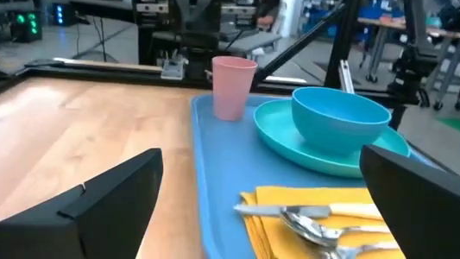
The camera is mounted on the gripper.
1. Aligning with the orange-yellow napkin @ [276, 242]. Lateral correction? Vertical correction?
right 0.030 m, down 0.153 m
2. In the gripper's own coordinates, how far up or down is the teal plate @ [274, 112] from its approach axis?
down 0.142 m
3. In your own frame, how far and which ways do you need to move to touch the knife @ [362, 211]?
right 0.140 m, down 0.168 m, forward 0.166 m
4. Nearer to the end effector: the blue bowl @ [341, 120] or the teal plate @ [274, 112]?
the blue bowl
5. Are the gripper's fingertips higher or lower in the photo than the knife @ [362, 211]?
higher
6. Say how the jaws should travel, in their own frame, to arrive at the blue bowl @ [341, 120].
right 0.141 m, down 0.097 m, forward 0.268 m
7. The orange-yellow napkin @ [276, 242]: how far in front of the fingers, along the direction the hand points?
0.106 m
